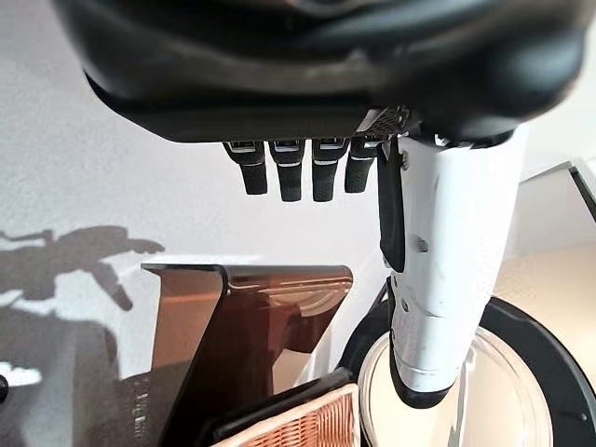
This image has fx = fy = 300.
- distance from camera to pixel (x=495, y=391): 44.8 centimetres
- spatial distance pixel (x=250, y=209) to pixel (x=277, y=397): 54.1 centimetres
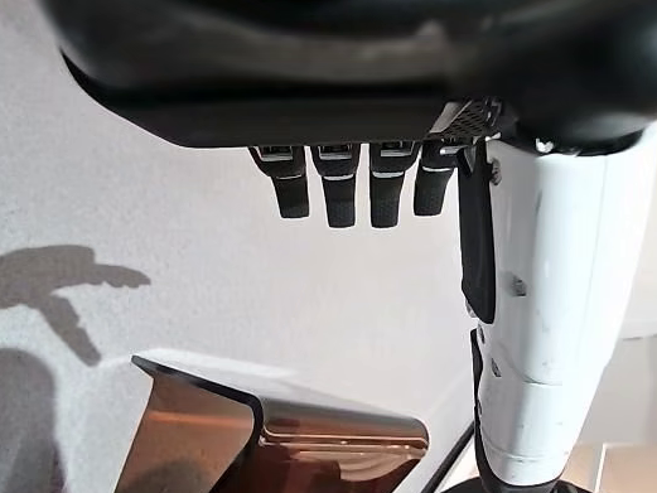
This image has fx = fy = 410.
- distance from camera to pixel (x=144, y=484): 56.6 centimetres
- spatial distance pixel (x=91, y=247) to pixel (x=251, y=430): 39.5 centimetres
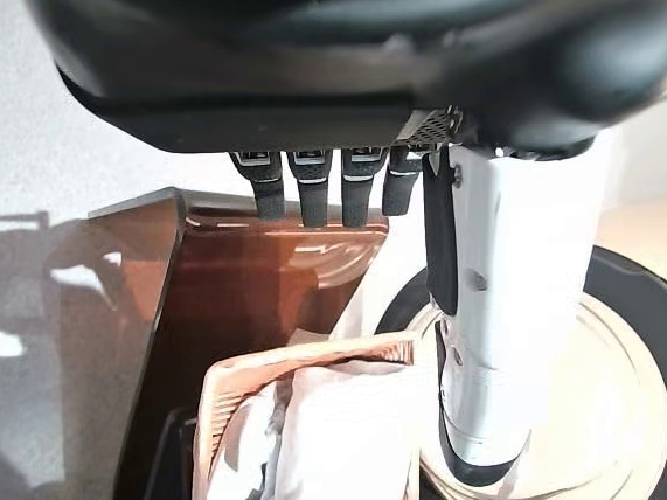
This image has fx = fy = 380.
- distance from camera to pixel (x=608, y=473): 35.2 centimetres
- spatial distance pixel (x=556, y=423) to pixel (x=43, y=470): 60.4 centimetres
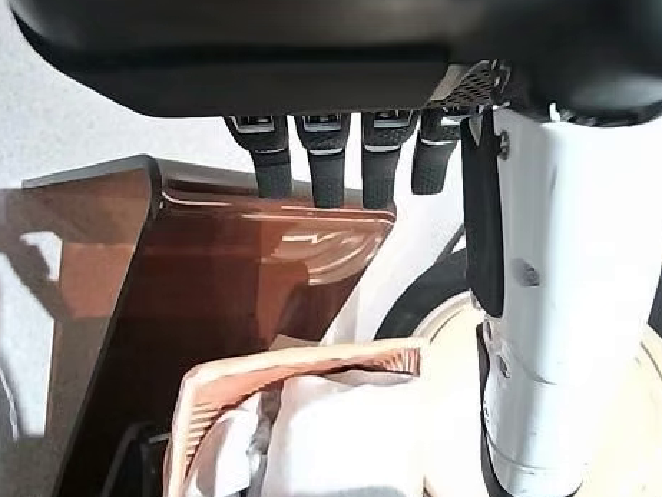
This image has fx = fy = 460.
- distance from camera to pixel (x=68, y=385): 54.3 centimetres
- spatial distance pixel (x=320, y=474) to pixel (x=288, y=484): 2.0 centimetres
